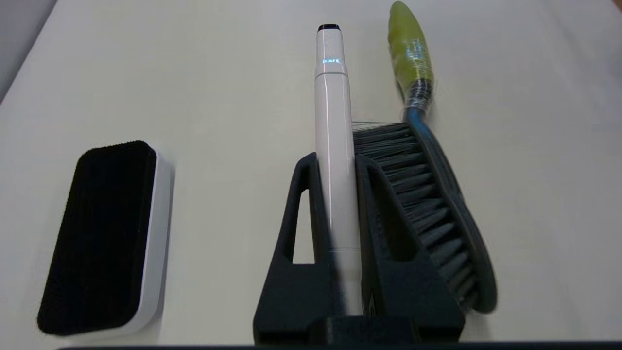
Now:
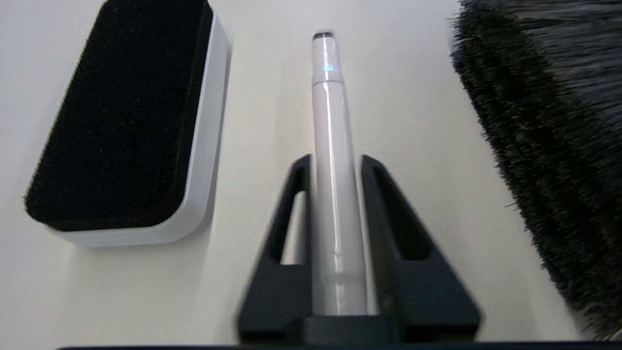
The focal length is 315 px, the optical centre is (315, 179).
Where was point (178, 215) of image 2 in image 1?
[136, 317]
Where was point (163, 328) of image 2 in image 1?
out of view
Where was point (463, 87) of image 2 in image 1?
hidden
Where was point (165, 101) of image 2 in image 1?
[124, 237]
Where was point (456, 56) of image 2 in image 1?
hidden
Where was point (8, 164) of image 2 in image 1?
[17, 279]
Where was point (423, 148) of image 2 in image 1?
[300, 244]
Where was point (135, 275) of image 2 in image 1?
out of view
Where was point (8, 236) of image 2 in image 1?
[22, 336]
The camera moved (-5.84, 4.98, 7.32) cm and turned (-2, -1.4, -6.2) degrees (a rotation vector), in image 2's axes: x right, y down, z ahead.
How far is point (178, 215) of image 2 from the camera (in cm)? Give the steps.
Match in image 1: (136, 317)
Lens distortion: small
Without the rotation = (136, 317) rotated by (2, 1.4, 6.2) degrees = (136, 283)
Shift in y = 283 − 215 = 68 px
Pixels from centre = 283 − 179 = 104 px
Depth = (focal length × move down − pixels from centre × move ahead) ÷ shift = (315 × 4.98 − 104 × 7.32) ÷ 68 = (1568.7 − 761.28) ÷ 68 = 807.42 ÷ 68 = 11.9 cm
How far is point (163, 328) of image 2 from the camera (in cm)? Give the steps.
Match in image 1: out of view, so can't triangulate
Estimated depth ≈ 12.0 cm
